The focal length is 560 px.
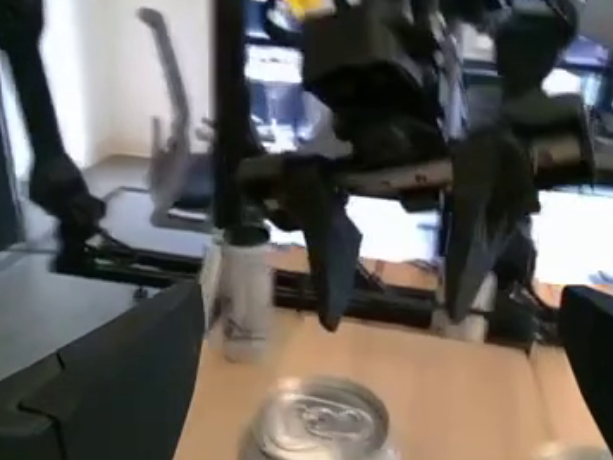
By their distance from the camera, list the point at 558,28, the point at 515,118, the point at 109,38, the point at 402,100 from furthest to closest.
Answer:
1. the point at 109,38
2. the point at 558,28
3. the point at 402,100
4. the point at 515,118

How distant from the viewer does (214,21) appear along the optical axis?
0.651 meters

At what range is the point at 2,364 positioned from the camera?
78.06 inches

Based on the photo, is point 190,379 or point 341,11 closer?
point 190,379

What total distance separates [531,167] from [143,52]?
11.236 ft

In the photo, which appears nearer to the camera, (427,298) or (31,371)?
(31,371)

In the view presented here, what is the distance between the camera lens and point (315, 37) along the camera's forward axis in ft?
0.827

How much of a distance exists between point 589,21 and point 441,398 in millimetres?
1121

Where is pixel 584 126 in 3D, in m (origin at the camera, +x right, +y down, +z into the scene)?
(0.120, -0.044, 0.230)

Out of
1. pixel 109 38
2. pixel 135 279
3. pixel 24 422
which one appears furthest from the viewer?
pixel 109 38

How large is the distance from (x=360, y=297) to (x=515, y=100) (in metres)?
0.544

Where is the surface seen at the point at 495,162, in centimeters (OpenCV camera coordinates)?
(8.3, -2.9, 23.8)

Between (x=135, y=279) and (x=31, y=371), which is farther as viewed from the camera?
(x=135, y=279)

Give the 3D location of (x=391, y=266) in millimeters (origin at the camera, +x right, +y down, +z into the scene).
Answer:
(140, 58, 900)

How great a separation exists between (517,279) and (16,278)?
234.1 cm

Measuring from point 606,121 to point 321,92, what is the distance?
123.3cm

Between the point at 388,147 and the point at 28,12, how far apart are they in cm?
60.5

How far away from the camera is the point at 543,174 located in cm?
25.8

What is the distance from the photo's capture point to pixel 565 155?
247mm

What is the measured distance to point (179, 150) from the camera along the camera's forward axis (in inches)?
77.65

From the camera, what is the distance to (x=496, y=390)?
1.382 feet

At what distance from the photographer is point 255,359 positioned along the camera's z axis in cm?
67.8

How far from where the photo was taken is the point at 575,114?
0.744 feet
